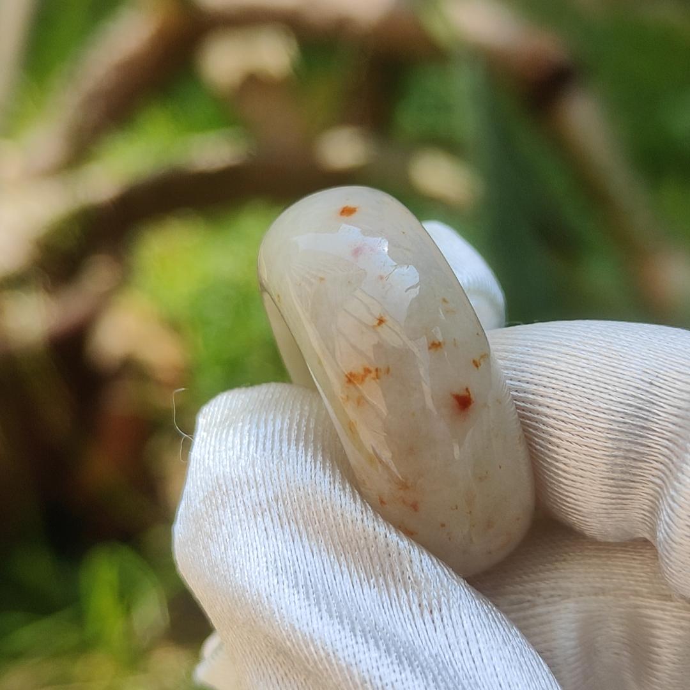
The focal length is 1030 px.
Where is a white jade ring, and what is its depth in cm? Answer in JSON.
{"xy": [402, 367], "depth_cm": 6.6}
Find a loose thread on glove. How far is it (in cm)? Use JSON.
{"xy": [177, 425], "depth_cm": 8.2}
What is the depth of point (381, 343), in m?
0.065
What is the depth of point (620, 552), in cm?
7.6
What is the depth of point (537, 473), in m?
0.073
